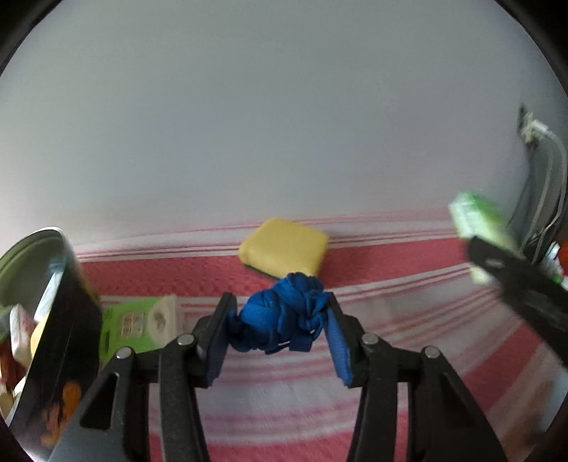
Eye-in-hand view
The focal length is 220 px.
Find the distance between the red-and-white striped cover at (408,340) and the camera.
It's about 14.4 cm away.
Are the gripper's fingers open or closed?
Open, with the fingertips apart
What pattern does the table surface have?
Red and white stripes
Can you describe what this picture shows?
Two black gripper fingers reach over a table with a crumpled blue item at their tips, a yellow block and a green item nearby, a dark container on the left, and a blurry dark arm near a green object on the right.
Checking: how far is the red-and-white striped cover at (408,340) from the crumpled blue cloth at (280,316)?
It's about 12.5 cm.
